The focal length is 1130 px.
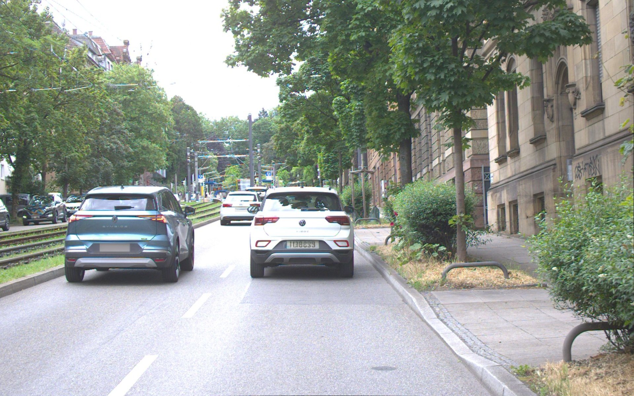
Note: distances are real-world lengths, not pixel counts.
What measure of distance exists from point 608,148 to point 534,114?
6819mm

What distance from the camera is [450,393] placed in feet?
27.9

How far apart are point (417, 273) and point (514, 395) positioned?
9.98 metres

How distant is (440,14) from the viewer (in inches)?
590

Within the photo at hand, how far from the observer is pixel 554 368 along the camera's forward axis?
8.66 metres

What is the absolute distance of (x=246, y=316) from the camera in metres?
13.8

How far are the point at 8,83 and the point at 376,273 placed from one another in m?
40.8

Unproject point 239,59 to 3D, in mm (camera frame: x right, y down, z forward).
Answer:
(-1627, -2882, 24438)

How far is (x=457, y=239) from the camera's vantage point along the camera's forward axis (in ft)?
56.4

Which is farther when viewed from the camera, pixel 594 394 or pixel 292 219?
pixel 292 219

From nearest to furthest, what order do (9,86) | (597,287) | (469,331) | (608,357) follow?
(597,287), (608,357), (469,331), (9,86)

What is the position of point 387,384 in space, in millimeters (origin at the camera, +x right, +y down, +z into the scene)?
(574, 1496, 8916)

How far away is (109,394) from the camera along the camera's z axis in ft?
27.9

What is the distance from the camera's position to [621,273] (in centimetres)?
601

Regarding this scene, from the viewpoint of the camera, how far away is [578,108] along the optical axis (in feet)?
74.4

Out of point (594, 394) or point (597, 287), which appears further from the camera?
point (594, 394)

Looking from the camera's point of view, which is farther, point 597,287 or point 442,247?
point 442,247

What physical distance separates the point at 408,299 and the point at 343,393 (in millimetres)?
7289

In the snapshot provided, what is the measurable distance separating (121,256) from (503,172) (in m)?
15.7

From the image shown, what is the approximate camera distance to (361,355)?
10.5 m

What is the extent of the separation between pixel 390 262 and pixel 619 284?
49.9ft

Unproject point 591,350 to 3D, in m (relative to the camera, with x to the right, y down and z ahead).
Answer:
(2.41, 1.35, 9.87)

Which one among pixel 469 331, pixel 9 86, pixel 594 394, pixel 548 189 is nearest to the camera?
pixel 594 394
